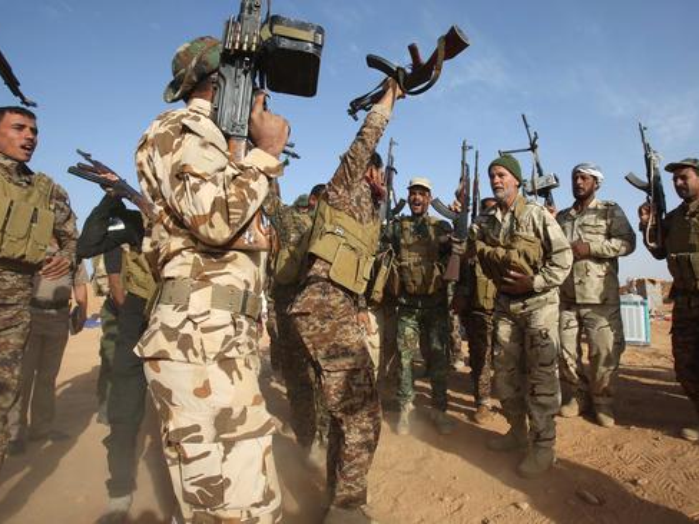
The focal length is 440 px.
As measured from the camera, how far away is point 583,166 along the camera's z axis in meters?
5.14

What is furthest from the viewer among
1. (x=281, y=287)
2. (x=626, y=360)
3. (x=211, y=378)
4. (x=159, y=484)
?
(x=626, y=360)

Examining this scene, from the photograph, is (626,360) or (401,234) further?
(626,360)

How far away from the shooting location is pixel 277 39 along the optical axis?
2215 mm

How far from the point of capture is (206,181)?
5.65 ft

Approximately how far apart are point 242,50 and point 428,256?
3629mm

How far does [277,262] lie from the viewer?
14.0ft

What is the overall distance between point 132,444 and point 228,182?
2.54 m

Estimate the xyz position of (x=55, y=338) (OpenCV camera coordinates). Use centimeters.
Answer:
(-331, 86, 513)

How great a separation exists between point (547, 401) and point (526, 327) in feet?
2.10

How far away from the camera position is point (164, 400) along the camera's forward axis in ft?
5.93

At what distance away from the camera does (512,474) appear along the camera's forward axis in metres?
3.61

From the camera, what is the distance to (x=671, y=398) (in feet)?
17.8

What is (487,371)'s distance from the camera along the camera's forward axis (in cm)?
538

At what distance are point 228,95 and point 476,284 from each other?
14.9ft

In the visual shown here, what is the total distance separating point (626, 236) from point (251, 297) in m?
4.68

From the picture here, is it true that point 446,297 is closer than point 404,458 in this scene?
No

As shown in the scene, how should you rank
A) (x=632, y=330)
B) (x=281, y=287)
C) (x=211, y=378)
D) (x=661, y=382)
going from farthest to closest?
(x=632, y=330) > (x=661, y=382) > (x=281, y=287) > (x=211, y=378)

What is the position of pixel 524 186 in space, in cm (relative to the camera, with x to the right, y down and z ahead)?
(321, -137, 780)

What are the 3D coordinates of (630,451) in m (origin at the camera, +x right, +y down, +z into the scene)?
(2.57, 1.73, 3.84)

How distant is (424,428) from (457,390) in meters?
1.94

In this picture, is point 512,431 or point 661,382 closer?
point 512,431

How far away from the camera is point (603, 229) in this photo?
4.99m
